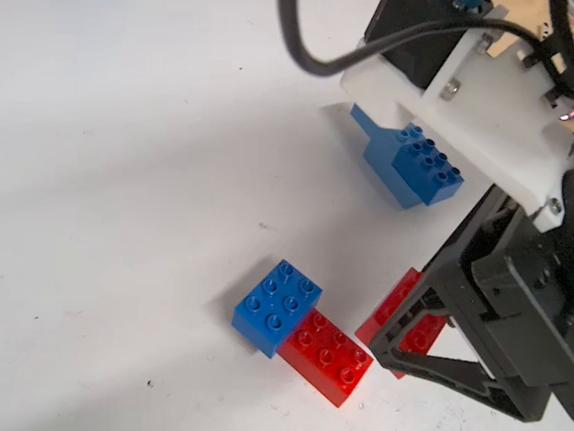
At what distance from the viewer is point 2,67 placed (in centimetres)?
39.4

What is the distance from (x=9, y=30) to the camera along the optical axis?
424 millimetres

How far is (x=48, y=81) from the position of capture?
1.301ft

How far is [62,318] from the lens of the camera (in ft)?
0.900

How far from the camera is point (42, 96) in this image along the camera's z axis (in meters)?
0.384

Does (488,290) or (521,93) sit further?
(521,93)

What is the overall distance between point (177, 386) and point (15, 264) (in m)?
0.127

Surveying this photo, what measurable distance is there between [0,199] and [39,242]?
0.144 ft

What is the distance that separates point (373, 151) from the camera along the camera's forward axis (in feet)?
1.389

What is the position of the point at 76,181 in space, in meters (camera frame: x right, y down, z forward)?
(-0.154, -0.022, 0.340)

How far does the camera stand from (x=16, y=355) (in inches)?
10.00

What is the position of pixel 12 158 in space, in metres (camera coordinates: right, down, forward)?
(-0.200, -0.037, 0.339)

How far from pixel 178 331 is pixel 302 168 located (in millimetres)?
179

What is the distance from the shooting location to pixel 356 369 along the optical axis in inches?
11.02

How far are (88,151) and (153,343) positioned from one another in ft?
0.524

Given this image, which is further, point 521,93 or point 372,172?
point 372,172

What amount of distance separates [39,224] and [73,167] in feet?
0.180

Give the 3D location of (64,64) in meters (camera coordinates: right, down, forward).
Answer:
(-0.194, -0.120, 0.414)

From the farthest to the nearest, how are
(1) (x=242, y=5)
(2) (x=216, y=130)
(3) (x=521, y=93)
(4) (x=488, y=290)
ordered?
(1) (x=242, y=5), (2) (x=216, y=130), (3) (x=521, y=93), (4) (x=488, y=290)

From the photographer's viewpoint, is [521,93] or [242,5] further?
[242,5]

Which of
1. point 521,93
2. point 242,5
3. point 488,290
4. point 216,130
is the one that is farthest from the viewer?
point 242,5

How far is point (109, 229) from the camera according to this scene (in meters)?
0.322

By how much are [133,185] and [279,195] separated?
0.370 ft
